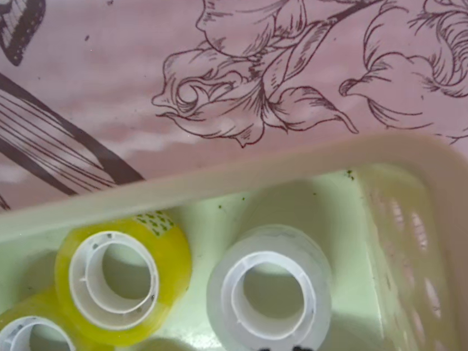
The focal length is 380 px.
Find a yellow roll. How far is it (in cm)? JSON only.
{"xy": [114, 320], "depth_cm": 15.0}
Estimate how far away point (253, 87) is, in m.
0.16
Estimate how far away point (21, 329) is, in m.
0.16
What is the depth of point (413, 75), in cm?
15.2
